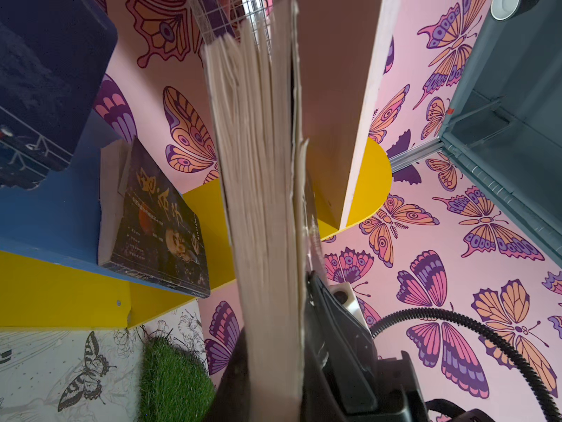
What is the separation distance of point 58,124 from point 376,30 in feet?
0.636

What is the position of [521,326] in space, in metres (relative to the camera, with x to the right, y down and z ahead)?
(0.577, 0.259, 0.598)

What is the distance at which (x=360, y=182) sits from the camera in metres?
0.427

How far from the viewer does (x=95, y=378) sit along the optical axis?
317 mm

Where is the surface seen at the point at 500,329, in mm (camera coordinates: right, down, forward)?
(532, 268, 603)

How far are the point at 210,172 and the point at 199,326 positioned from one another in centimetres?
40.1

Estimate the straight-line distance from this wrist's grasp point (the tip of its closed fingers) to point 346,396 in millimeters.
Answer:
94

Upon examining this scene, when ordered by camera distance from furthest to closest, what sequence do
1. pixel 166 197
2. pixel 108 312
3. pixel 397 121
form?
pixel 397 121 → pixel 108 312 → pixel 166 197

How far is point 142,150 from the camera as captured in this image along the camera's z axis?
0.289 meters

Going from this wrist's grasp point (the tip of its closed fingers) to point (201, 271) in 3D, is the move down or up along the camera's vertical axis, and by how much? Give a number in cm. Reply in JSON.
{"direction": "down", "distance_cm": 4.4}

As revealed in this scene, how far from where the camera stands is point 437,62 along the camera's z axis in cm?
60.8

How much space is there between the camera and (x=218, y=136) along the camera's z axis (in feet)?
0.213

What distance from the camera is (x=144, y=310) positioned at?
413 millimetres

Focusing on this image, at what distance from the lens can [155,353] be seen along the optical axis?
41.0 centimetres

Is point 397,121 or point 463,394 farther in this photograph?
point 397,121

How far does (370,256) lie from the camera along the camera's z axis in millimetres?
733

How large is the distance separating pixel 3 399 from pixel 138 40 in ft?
1.414

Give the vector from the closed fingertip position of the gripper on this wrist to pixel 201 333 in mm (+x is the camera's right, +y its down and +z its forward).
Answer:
(-216, 265, 551)

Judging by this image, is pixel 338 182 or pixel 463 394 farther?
pixel 463 394

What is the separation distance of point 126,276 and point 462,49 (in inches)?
33.37

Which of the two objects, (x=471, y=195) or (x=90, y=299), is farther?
(x=471, y=195)

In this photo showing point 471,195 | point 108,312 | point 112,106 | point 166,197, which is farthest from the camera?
point 471,195

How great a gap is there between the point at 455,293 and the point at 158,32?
849 millimetres

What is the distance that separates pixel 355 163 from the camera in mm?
243

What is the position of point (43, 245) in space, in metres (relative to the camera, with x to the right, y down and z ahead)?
(-0.174, 0.024, 0.167)

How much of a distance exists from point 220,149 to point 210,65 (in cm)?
2.0

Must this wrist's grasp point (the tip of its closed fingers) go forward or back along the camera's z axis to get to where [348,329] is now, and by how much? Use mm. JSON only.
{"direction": "forward", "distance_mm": 92}
